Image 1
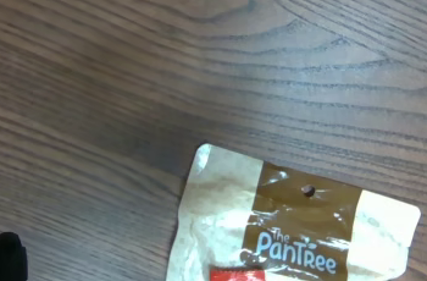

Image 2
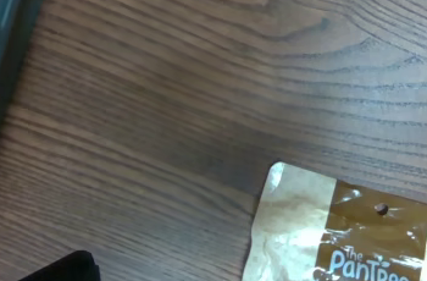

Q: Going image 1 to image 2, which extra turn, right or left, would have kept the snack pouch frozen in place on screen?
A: right
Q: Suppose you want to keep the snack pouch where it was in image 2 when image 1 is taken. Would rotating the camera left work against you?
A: no
